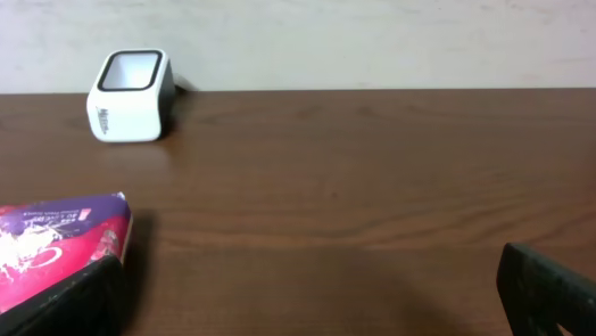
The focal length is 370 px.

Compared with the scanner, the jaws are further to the right in the image.
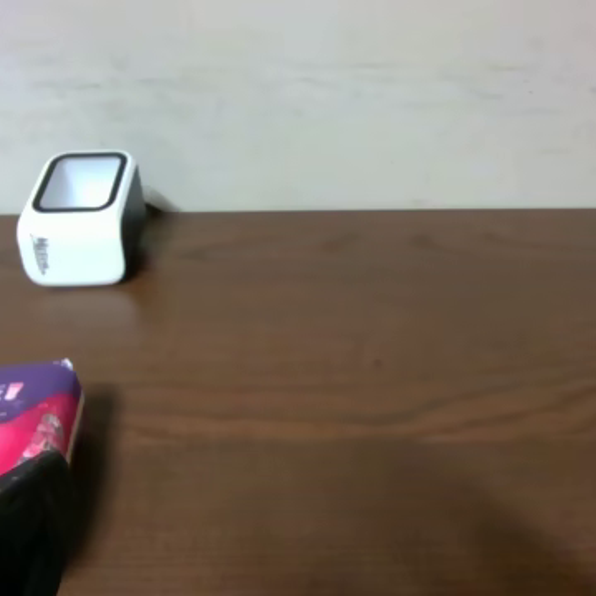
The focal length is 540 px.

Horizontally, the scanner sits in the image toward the left.
